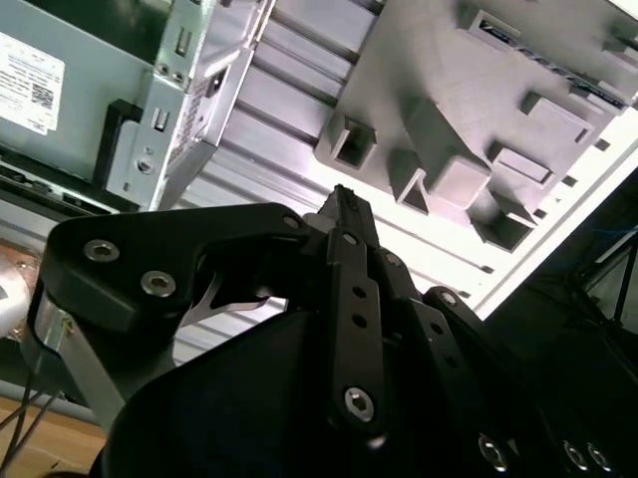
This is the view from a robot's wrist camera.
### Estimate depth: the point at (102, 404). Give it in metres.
Roughly 0.071 m

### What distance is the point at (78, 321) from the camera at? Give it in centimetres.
Roughly 7.4 cm

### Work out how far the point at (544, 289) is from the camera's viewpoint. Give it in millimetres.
Roughly 1329 mm

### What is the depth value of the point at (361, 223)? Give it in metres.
Roughly 0.144 m

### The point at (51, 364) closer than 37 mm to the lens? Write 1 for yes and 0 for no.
0

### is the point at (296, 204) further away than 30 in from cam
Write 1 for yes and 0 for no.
0

